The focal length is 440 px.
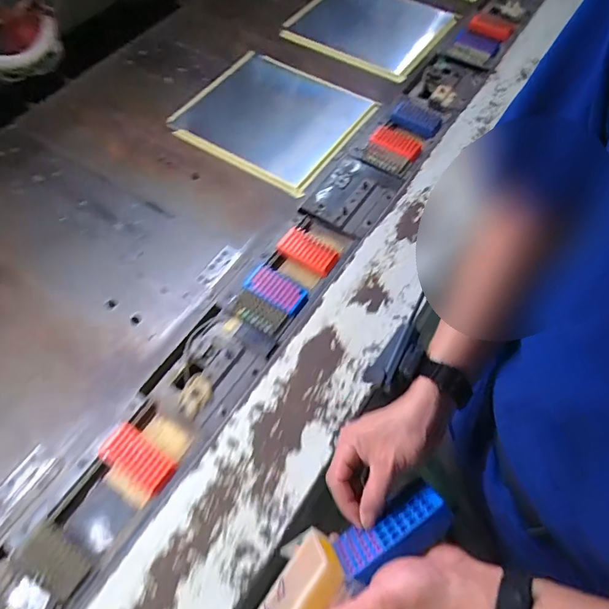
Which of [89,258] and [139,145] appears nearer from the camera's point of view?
[89,258]

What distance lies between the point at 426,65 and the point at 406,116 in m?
0.213

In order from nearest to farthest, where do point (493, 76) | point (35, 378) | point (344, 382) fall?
point (344, 382)
point (35, 378)
point (493, 76)

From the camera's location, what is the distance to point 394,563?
38.6 cm

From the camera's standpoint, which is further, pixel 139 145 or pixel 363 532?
pixel 139 145

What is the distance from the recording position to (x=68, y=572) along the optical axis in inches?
24.24

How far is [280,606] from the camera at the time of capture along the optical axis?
0.398 metres

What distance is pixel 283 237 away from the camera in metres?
0.873

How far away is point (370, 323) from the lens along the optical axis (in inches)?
29.23

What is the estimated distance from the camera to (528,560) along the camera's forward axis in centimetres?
37.7

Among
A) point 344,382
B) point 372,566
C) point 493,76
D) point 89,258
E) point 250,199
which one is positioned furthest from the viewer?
point 493,76

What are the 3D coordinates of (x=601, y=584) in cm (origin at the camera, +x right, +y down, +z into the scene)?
(22.8, 21.5, 33.8)

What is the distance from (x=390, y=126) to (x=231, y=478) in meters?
0.858

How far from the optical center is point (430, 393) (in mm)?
426

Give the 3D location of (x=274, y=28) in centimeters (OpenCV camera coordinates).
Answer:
(-9.3, -85.8, 136.7)

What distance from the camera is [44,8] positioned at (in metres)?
0.985

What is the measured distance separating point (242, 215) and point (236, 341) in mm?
308

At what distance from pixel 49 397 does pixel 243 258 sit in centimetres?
41.7

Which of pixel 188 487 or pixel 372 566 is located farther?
pixel 188 487

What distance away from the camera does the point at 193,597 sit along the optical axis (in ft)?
1.808

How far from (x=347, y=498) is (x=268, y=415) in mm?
251

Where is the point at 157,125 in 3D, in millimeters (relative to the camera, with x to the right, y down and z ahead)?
(-354, -430, 1057)

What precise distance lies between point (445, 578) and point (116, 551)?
0.485 m
